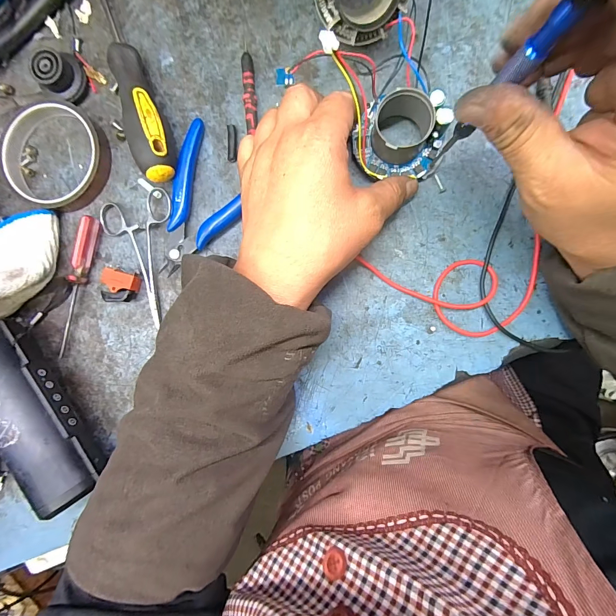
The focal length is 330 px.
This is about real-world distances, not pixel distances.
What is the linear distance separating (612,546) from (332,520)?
0.505ft

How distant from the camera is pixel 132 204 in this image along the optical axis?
0.284 m

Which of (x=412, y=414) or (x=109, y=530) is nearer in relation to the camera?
(x=109, y=530)

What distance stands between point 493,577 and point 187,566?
0.170 m

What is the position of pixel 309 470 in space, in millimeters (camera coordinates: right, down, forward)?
(2, 171, 353)

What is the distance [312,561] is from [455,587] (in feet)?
0.273

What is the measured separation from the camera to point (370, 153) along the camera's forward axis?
255 mm

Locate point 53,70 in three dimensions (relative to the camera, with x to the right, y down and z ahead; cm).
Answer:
(-20.2, -18.9, 26.5)

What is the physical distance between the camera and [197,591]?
0.218 meters

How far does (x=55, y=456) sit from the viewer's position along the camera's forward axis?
0.809 ft

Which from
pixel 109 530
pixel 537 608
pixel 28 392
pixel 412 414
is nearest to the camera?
pixel 537 608

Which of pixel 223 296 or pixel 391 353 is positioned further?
pixel 391 353

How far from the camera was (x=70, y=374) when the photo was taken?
292mm

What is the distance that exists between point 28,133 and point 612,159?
407 mm

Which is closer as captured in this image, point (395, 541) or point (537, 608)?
point (537, 608)

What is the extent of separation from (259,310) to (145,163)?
16.9 centimetres

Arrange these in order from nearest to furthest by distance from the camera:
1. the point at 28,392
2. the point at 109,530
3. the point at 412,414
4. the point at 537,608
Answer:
the point at 537,608 → the point at 109,530 → the point at 28,392 → the point at 412,414

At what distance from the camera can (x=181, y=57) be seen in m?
0.279

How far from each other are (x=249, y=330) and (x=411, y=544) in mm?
161

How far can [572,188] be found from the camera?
6.14 inches

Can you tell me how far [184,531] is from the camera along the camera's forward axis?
198mm

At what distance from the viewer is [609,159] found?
0.144 meters

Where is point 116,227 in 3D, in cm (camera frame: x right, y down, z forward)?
(-16.4, -6.9, 28.6)
